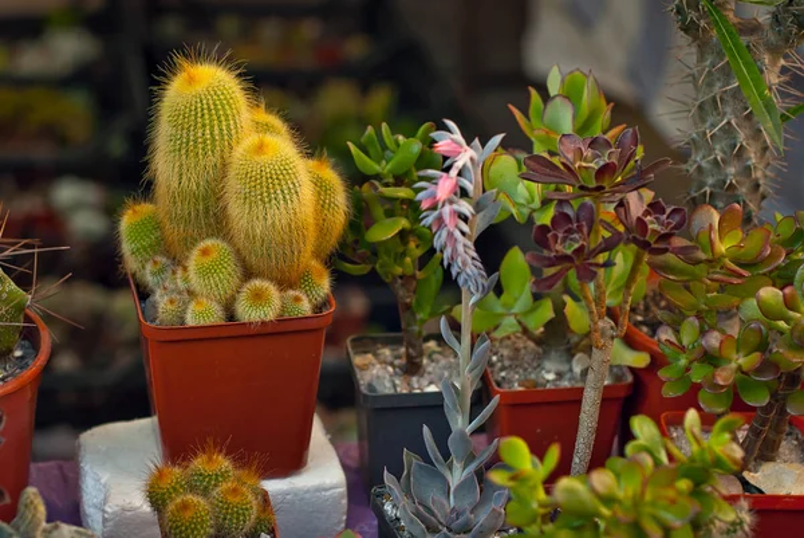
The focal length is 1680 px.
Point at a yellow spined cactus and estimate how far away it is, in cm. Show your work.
Position in the image: (194, 146)
Edges: (178, 256), (205, 58)
Apparent size = sqrt((205 - 178)**2 + (256 - 58)**2) = 200 px
True size ~ 10.6 cm
Depth = focal length * true size / apparent size = 1680 * 10.6 / 200 = 89.0 cm
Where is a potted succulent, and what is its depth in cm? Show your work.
Position in the image: (232, 267)
Edges: (216, 62), (264, 472)
Apparent size = sqrt((264 - 216)**2 + (472 - 62)**2) = 413 px
True size ~ 21.9 cm
Depth = focal length * true size / apparent size = 1680 * 21.9 / 413 = 89.1 cm
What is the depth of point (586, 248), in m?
0.768
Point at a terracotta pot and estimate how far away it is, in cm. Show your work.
Position in the image: (236, 388)
Edges: (148, 374), (314, 396)
Apparent size = sqrt((314 - 148)**2 + (396 - 374)**2) = 167 px
True size ~ 8.9 cm
Depth = focal length * true size / apparent size = 1680 * 8.9 / 167 = 89.5 cm
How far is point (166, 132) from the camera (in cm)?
88.2
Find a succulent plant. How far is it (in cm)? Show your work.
Position in the image: (395, 228)
Edges: (382, 124), (414, 373)
Apparent size = sqrt((414 - 382)**2 + (373 - 124)**2) = 251 px
True size ~ 14.0 cm
Depth = focal length * true size / apparent size = 1680 * 14.0 / 251 = 93.7 cm
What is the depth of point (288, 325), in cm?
88.1
